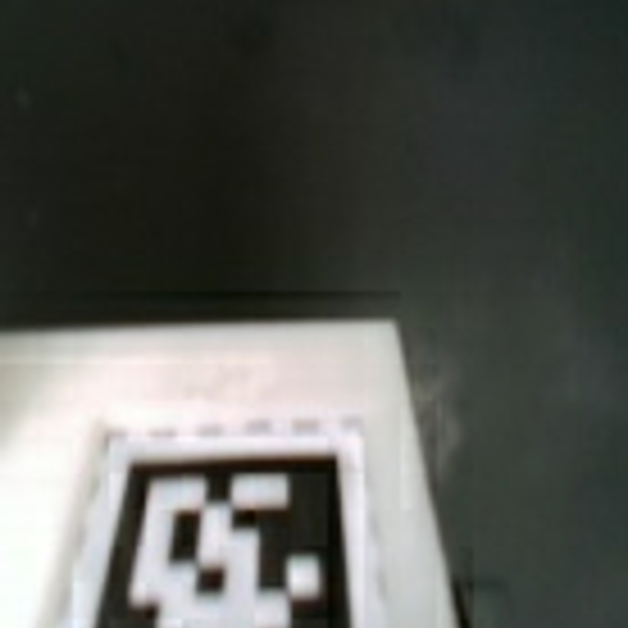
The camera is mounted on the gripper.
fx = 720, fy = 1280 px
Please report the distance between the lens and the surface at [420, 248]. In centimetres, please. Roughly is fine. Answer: Roughly 14cm
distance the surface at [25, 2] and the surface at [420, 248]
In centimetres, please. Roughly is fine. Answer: Roughly 7cm
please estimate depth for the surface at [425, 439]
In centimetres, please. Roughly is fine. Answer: Roughly 15cm
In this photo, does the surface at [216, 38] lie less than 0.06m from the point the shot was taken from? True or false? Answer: False
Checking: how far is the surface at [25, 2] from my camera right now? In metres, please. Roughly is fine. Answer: Roughly 0.12m
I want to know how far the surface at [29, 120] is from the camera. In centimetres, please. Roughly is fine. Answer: Roughly 13cm
